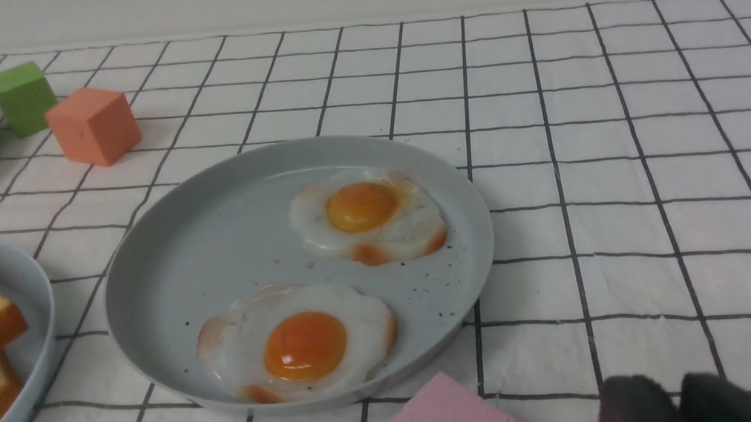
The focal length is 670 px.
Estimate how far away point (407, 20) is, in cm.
53.9
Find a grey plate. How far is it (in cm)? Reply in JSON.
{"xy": [210, 246], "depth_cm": 36.0}
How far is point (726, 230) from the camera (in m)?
0.33
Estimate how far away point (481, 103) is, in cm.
43.6
